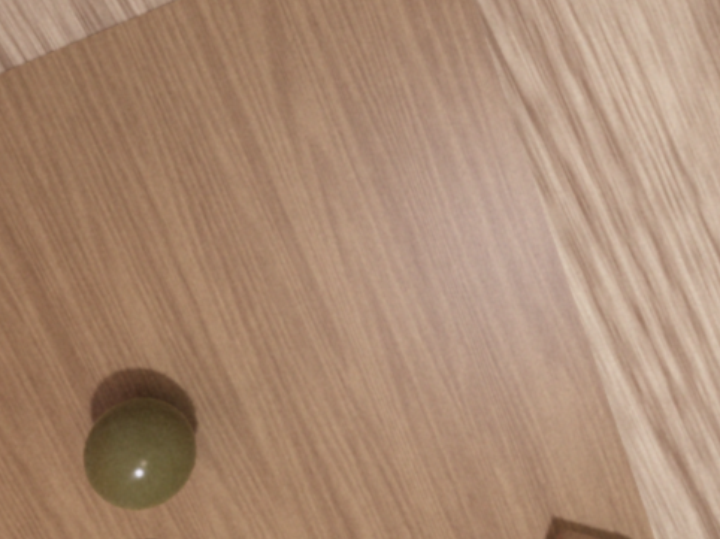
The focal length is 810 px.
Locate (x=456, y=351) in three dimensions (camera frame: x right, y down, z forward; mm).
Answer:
(40, 34, 340)

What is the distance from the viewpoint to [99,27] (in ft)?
1.025

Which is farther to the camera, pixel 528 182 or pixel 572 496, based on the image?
pixel 572 496

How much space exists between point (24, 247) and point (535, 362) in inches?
8.58

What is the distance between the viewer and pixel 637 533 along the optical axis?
35.9 centimetres

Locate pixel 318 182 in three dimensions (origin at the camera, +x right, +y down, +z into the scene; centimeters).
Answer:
(-1.6, -3.5, 32.2)

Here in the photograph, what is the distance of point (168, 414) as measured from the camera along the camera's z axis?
0.331 metres

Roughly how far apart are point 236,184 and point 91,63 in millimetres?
72

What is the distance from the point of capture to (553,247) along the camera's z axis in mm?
323

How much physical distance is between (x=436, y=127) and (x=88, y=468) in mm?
191

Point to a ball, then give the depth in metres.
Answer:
[139,454], 0.317 metres

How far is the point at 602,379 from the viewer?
0.341 metres

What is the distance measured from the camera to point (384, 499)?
363mm

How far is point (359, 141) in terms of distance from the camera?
31.6 centimetres

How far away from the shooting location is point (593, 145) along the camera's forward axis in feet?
1.023

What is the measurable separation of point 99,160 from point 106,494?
13.2cm

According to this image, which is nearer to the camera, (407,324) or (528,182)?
(528,182)
